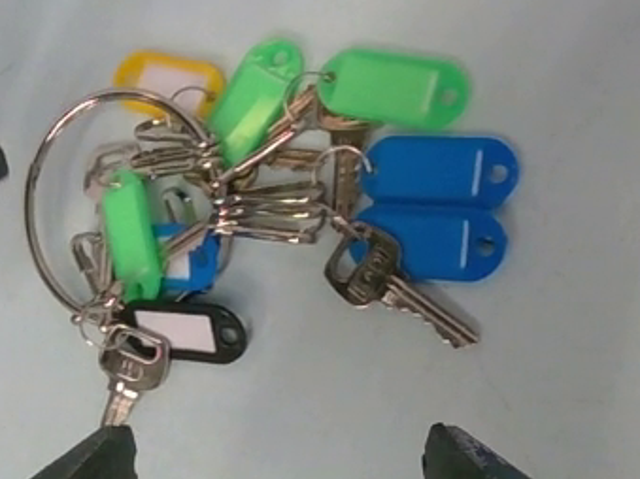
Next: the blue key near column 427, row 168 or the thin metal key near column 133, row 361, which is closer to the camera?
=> The blue key.
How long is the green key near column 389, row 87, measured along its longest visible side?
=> 47 millimeters.
